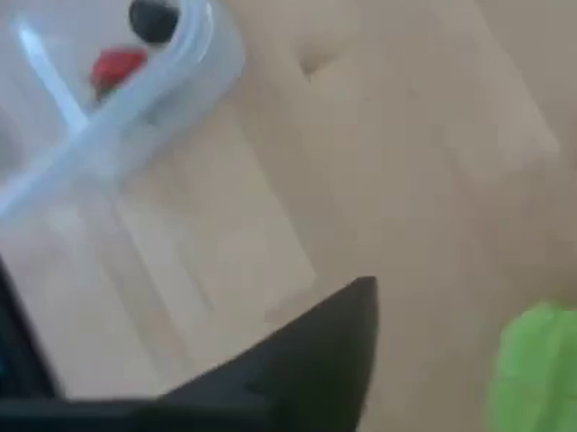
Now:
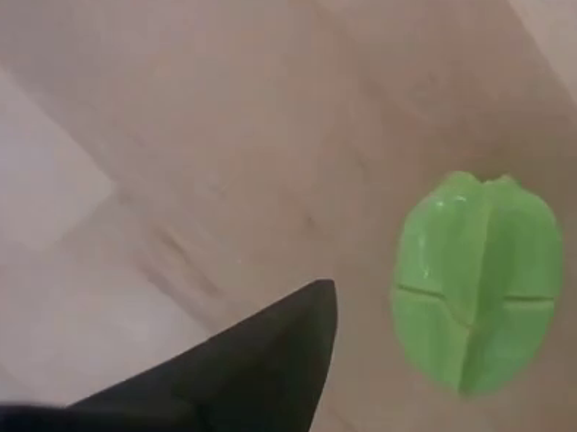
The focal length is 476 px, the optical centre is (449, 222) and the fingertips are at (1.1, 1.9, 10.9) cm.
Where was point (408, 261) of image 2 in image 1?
[504, 358]
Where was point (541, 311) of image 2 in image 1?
out of view
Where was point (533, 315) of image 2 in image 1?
out of view
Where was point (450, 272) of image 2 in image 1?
[532, 369]
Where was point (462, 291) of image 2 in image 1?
[538, 383]
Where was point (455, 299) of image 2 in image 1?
[533, 388]
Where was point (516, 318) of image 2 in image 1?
[574, 413]
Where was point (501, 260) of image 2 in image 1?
[567, 366]
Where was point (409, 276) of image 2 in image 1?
[503, 368]
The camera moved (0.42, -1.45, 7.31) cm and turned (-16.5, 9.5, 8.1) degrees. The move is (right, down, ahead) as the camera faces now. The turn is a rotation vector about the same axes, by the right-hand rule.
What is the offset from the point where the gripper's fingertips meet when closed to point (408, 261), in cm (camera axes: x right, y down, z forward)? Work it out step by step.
In image 1: (504, 358)
Lens distortion: small
With the camera's turn undone = (504, 358) rotated by (16.5, -9.5, -8.1) degrees = (432, 214)
Shift in y = 214 − 261 = -47 px
Pixels from centre = 214 − 222 = -8 px
Depth = (focal length × move down − pixels from centre × move ahead) / shift = (476 × (-1.45) − (-8) × 7.31) / (-47) = (-690.2 − (-58.48)) / (-47) = -631.72 / (-47) = 13.4 cm
Right of the camera = (x − centre x) × depth / focal length = (408 − 449) × 13.4 / 476 = -1.2 cm
Down from the camera = (y − centre y) × depth / focal length = (261 − 222) × 13.4 / 476 = 1.1 cm
Offset = (right, down, depth) − fingertips = (-1.2, 1.1, 13.4) − (1.1, 1.9, 10.9) = (-2.3, -0.8, 2.5) cm
If I closed now, would that point be between the fingertips? no
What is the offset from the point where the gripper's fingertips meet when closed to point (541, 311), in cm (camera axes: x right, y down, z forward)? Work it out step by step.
In image 1: out of view, so can't triangulate
Estimated depth ≈ 14.0 cm
Right of the camera = (x − centre x) × depth / focal length = (541 − 449) × 14.0 / 476 = 2.7 cm
Down from the camera = (y − centre y) × depth / focal length = (311 − 222) × 14.0 / 476 = 2.6 cm
Offset = (right, down, depth) − fingertips = (2.7, 2.6, 14.0) − (1.1, 1.9, 10.9) = (1.6, 0.7, 3.1) cm
If I closed now, would that point be between the fingertips? no
